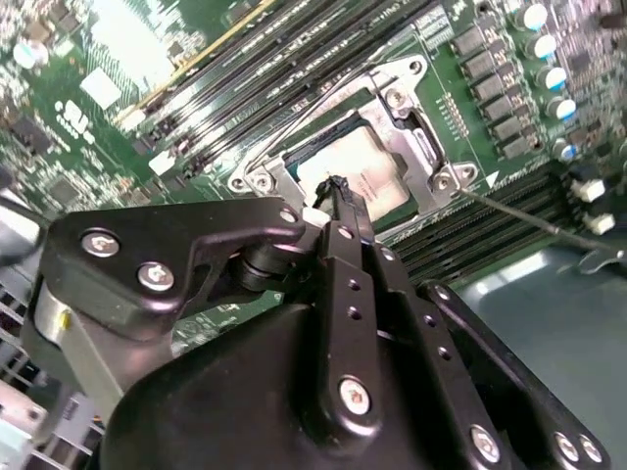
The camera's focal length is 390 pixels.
In this picture, how far from the camera is the surface at <390, 347>?
Answer: about 9.1 centimeters
In this picture, how far from the camera is the surface at <466, 399>?
Answer: about 7.4 centimeters
In this picture, how far from the camera is the surface at <244, 86>?
Answer: about 16.2 centimeters
